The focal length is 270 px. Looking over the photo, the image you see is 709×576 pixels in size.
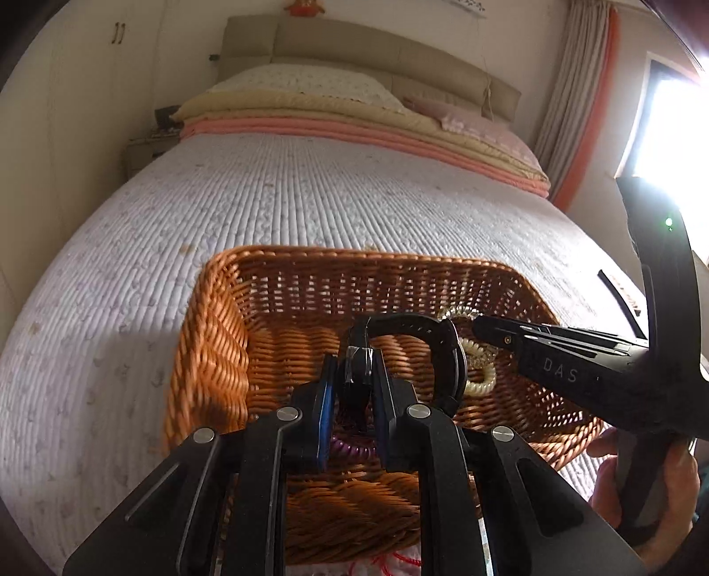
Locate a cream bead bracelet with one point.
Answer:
(487, 383)

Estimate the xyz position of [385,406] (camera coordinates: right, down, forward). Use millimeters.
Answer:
(9, 35, 79)

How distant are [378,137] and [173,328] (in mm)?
926

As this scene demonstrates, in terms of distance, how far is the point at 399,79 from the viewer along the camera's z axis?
1.15 metres

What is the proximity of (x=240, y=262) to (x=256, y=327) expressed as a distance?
0.05 m

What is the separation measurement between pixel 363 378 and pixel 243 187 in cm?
41.5

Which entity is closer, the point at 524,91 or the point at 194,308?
the point at 194,308

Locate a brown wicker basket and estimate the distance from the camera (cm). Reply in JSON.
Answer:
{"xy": [222, 319], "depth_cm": 15.6}

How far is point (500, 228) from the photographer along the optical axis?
530mm

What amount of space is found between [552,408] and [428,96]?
64.93 inches

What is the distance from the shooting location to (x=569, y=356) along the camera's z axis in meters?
0.08

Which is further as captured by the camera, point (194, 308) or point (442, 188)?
point (442, 188)

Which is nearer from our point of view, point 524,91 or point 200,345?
point 200,345

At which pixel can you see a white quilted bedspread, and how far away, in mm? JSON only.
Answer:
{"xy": [310, 200], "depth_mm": 409}

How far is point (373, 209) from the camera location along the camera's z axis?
427 mm

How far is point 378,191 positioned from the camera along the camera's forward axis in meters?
0.50

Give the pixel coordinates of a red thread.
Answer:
(411, 561)

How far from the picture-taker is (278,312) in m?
0.20

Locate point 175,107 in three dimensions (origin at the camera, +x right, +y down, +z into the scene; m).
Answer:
(-1.073, -1.113, 1.075)

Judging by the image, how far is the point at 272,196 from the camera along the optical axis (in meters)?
0.39

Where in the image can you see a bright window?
(665, 124)

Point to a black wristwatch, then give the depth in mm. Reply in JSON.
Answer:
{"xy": [426, 332], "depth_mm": 136}

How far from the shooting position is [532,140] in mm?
1605
